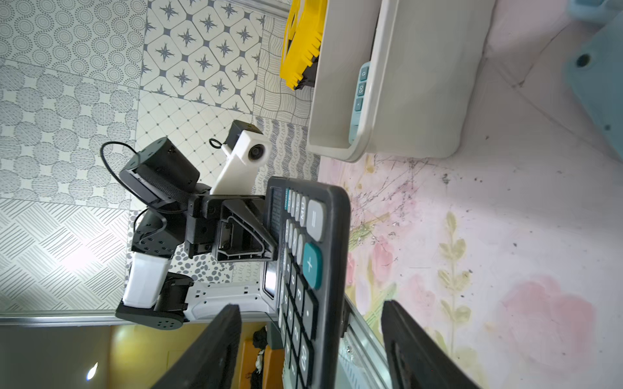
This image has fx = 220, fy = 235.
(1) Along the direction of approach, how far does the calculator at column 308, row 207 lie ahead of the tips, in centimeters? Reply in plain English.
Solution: Along where the gripper points, the separation between its tips and the calculator at column 308, row 207 is 3.9 cm.
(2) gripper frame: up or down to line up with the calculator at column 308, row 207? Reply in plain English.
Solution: In the gripper's own frame, pointing straight at the calculator at column 308, row 207 requires the gripper to move up.
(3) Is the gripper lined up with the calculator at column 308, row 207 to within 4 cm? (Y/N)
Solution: Y
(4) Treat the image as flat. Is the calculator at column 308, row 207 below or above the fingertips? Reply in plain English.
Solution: The calculator at column 308, row 207 appears above the fingertips in the image.
